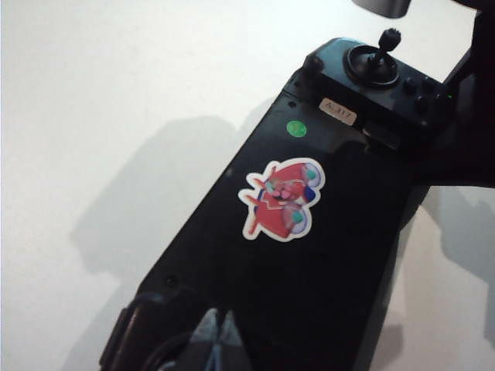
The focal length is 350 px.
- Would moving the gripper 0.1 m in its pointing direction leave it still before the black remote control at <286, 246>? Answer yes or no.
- no
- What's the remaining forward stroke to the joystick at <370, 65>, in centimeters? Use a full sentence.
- In the gripper's forward direction, the gap from the tips to the joystick at <370, 65> measures 12.9 cm.
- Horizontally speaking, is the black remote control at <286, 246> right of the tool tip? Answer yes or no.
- yes
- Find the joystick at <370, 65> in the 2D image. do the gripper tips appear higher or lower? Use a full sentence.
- The gripper tips are lower in the 2D image.
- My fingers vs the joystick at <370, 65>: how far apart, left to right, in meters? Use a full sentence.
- With respect to the gripper tips, the lateral displacement of the joystick at <370, 65> is 0.069 m to the right.
